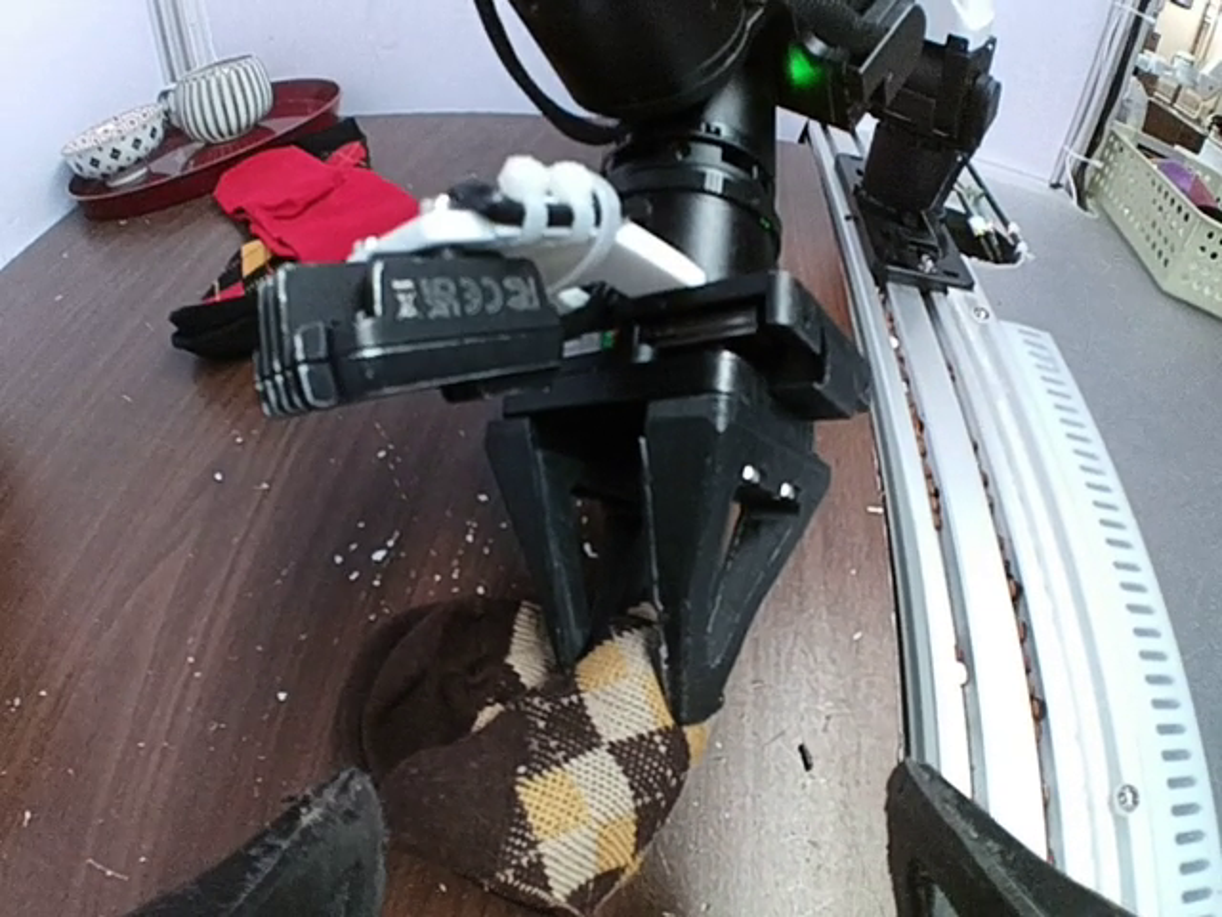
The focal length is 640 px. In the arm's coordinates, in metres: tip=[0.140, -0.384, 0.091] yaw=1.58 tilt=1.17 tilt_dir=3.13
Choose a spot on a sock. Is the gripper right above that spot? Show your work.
Sock: at (531, 778)
Where the gripper would land: (628, 842)
Offset right in the image ≈ -0.020 m
Offset up in the image ≈ 0.011 m
Image right, in the arm's axes = (cos(yaw), sin(yaw)) = (cos(1.58), sin(1.58)) = (-0.009, 1.000)
Image up, in the arm's axes = (-sin(yaw), cos(yaw)) = (-1.000, -0.009)
Move = offset right × image right + offset up × image up = -0.020 × (-0.009, 1.000) + 0.011 × (-1.000, -0.009) = (-0.011, -0.020) m
Goal = tip + move = (0.140, -0.384) + (-0.011, -0.020) = (0.129, -0.404) m
Length of the move = √((-0.011)² + (-0.020)²) = 0.023 m
Lined up (within 0.02 m)? 0.023 ≥ 0.02, so no
